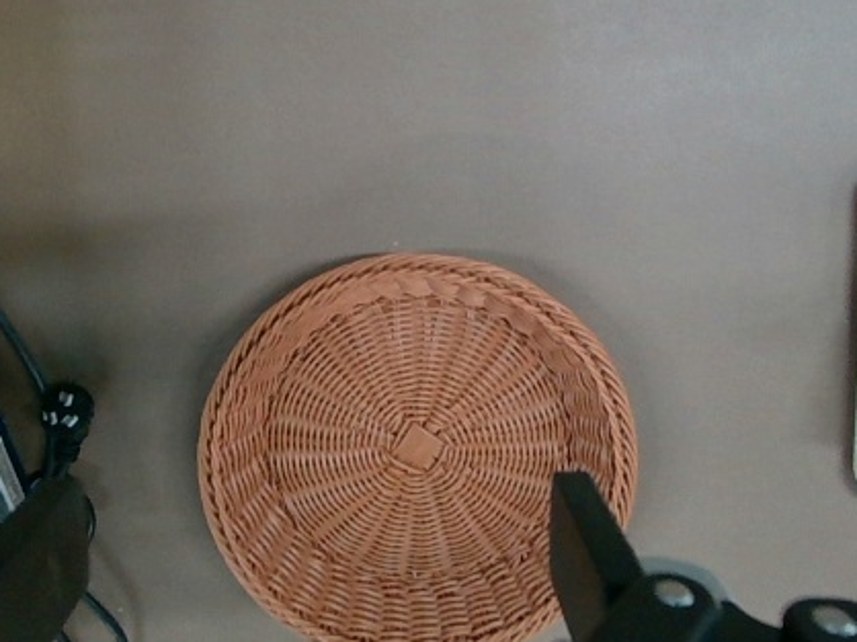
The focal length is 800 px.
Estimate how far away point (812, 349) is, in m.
0.58
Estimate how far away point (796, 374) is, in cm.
58.2
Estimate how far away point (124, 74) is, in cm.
54.7
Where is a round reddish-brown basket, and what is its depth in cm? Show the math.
Location: (396, 417)
Edge pixels: (291, 625), (538, 287)
Apparent size = √((538 − 291)² + (625 − 287)²) = 419 px
Actual size ≈ 28.9 cm
Distance = focal length × actual size ÷ apparent size = 800 × 28.9 ÷ 419 = 55.2 cm
